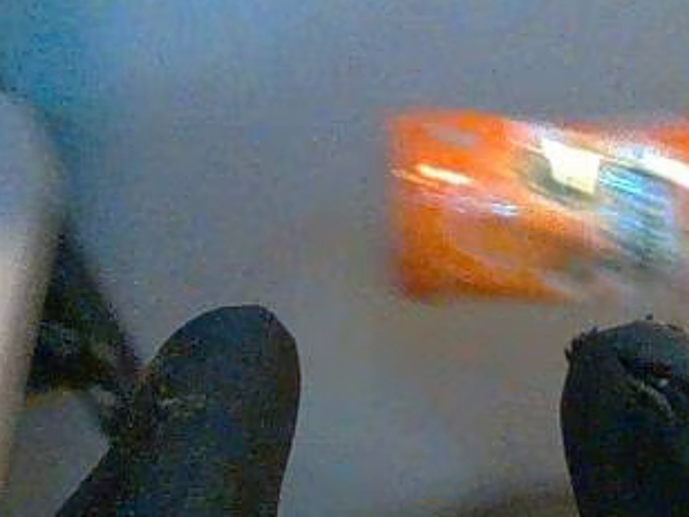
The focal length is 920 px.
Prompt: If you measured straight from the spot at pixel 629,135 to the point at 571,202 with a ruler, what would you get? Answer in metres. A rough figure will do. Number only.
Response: 0.03

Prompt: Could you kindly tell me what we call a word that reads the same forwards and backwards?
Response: A palindrome

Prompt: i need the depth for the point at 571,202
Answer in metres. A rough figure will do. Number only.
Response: 0.23

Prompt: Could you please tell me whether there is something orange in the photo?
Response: Yes, there is something orange in the photo.

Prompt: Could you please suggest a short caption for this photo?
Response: Shiny packet near dark gripper fingers

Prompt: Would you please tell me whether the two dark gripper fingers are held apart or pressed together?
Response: Held apart

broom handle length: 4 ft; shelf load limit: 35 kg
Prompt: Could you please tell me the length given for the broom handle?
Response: The broom handle's length is given as 4 ft.

